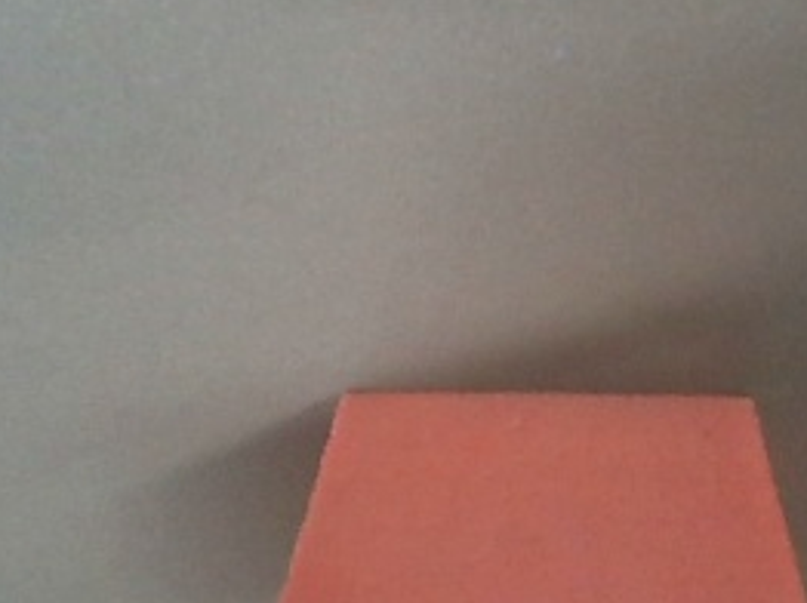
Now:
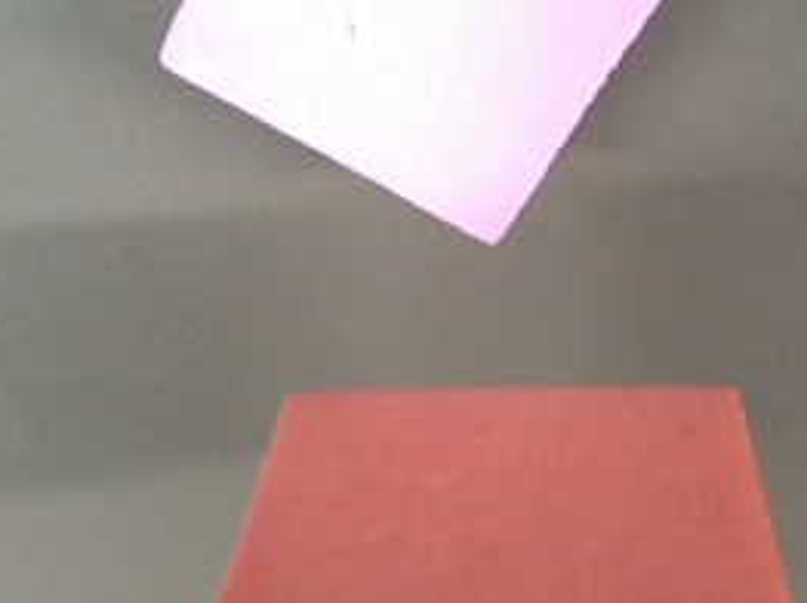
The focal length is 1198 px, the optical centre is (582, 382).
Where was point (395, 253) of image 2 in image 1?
out of view
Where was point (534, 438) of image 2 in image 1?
moved
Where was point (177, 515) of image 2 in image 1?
out of view
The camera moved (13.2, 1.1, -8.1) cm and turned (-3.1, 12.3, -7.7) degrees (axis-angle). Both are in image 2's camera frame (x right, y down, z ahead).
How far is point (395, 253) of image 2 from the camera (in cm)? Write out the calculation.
In image 1: out of view, so can't triangulate
Estimated depth ≈ 27.5 cm
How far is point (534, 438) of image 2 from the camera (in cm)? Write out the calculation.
In image 1: it moved, so can't triangulate
Estimated depth ≈ 15.7 cm
